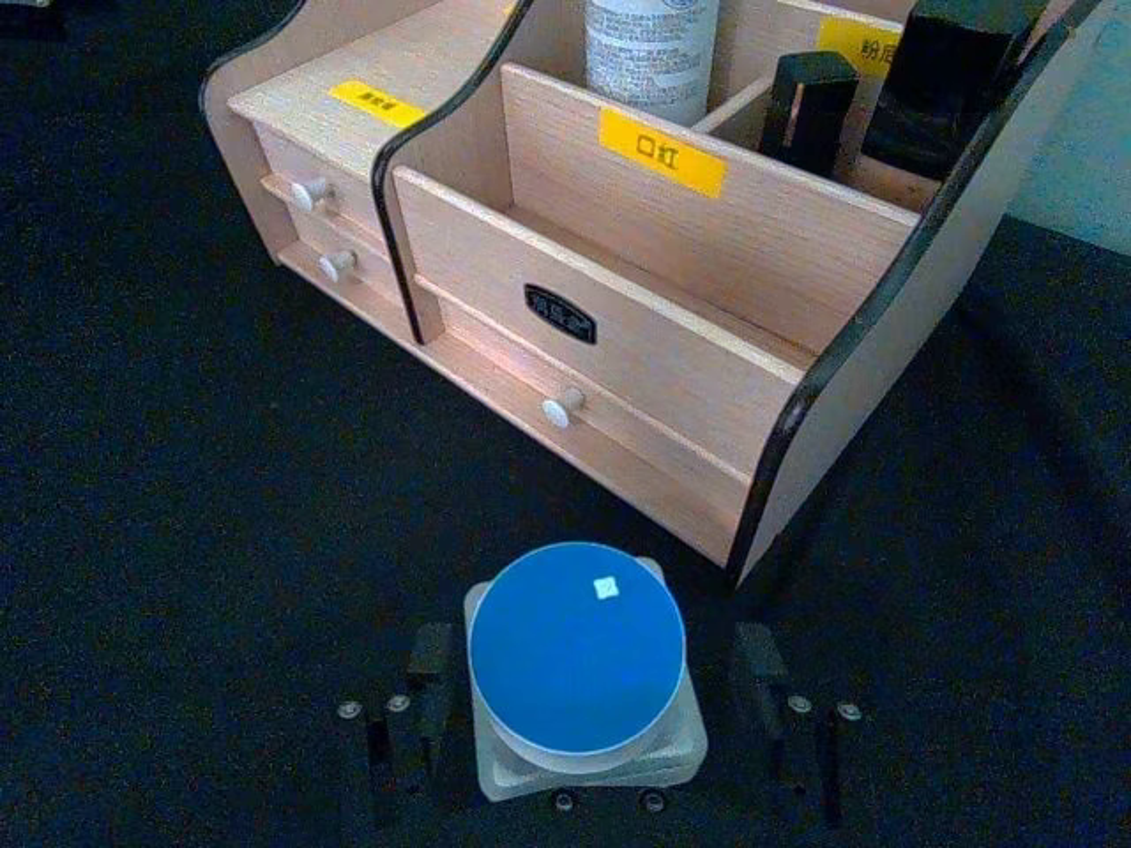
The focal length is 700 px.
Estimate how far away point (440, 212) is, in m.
0.24
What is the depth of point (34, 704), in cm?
22.4
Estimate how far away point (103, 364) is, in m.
0.32
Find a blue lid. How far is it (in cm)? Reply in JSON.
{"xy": [575, 652], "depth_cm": 16.7}
